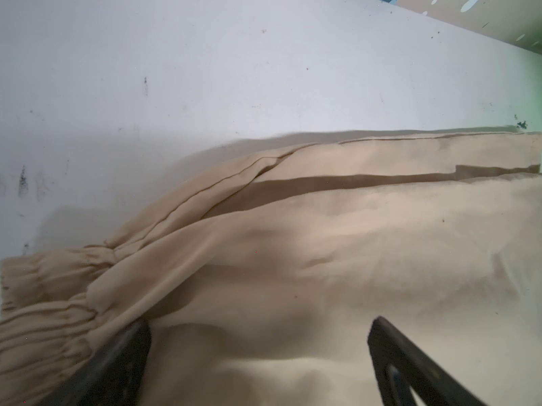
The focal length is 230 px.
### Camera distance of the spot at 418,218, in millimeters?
~182 millimeters

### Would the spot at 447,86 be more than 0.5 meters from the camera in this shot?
nope

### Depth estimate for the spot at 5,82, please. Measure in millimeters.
~121 millimeters

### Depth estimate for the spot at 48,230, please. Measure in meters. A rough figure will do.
~0.12 meters

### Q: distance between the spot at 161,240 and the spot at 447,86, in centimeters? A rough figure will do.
~36 centimeters

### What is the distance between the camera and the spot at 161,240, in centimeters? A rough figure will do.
~11 centimeters

